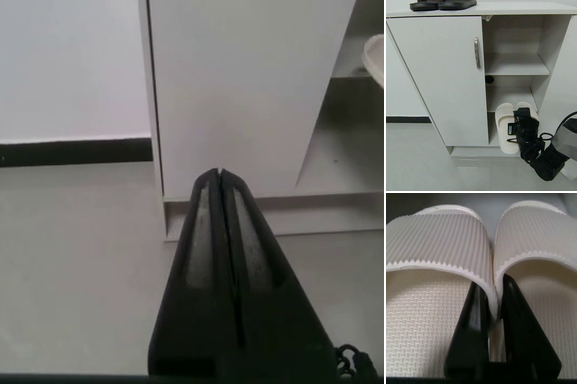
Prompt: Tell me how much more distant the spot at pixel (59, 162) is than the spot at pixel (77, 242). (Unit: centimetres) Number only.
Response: 10.6

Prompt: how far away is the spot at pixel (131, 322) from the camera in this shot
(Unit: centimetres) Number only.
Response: 56.8

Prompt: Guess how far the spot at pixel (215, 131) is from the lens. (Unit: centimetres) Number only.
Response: 47.4

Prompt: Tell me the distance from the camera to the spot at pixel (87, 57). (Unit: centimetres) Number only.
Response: 62.2

